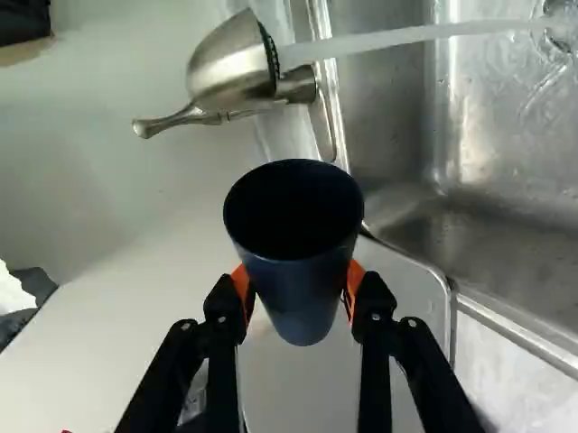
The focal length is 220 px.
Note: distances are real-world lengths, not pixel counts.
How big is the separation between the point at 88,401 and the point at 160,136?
0.571 meters

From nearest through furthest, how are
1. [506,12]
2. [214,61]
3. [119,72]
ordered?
1. [214,61]
2. [506,12]
3. [119,72]

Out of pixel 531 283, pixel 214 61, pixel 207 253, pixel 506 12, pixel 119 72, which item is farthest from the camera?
pixel 207 253

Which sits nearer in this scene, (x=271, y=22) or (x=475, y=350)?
(x=475, y=350)

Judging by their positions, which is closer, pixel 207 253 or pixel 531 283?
pixel 531 283

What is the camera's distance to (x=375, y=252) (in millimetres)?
369

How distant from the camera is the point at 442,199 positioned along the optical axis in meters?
0.408

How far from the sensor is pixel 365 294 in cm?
13.8

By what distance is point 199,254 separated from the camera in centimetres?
46.4

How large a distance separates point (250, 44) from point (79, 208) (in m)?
0.416

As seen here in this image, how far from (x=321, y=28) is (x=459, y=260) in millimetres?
368

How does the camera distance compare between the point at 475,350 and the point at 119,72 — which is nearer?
the point at 475,350

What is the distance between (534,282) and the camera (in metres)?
0.230

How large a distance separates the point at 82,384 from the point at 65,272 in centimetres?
25.5

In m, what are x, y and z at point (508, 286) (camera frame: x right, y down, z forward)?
(0.234, 0.068, 0.236)

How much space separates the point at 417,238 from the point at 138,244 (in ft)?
1.613

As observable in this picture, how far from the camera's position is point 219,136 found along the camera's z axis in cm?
41.4

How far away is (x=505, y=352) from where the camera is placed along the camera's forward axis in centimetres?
24.3

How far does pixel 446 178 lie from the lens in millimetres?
410

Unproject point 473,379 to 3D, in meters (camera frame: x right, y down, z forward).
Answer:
(0.253, 0.221, 0.303)

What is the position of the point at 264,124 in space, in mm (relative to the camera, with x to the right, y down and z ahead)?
(-64, -195, 419)

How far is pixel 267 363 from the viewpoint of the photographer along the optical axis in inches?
17.95

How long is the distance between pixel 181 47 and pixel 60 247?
0.390 m
